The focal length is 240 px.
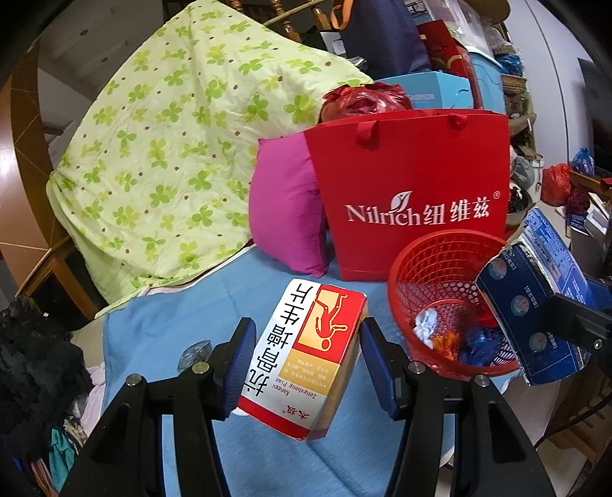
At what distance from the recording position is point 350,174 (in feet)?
1.123

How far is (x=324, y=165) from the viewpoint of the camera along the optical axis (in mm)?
357

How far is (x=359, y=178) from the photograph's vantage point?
339mm

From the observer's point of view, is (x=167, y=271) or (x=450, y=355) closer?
(x=450, y=355)

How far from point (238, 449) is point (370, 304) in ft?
1.182

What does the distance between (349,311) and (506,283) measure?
85 millimetres

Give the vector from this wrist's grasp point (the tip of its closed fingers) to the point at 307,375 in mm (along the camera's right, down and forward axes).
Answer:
(1, 18, -30)

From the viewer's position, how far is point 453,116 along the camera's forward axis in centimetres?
21.5

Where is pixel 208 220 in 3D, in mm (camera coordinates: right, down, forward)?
(-415, -181, 936)

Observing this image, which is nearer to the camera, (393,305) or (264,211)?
(393,305)

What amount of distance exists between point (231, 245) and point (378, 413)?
0.817m

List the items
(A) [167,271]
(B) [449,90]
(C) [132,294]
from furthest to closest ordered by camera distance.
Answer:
(A) [167,271]
(C) [132,294]
(B) [449,90]

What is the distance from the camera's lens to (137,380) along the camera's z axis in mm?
61

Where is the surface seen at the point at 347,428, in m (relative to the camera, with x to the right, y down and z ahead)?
(0.060, 0.233, 0.265)

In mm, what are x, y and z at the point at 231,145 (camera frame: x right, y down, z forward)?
(-282, -449, 795)

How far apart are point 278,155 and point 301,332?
57.5cm

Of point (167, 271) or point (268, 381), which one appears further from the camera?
point (167, 271)

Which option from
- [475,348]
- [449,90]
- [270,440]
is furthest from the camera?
[449,90]

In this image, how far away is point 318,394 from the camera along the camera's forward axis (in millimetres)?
95

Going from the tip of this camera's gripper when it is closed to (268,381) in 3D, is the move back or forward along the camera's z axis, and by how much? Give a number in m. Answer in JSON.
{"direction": "back", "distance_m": 0.028}

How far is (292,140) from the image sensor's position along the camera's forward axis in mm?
553

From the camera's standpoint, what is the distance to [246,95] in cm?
62.6

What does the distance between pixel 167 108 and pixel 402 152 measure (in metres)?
1.052

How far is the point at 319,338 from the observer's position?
110 millimetres

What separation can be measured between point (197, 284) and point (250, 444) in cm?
60.6

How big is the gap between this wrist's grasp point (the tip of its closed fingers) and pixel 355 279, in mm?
392

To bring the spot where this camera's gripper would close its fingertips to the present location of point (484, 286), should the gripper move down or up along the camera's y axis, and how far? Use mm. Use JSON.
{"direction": "up", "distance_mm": 22}
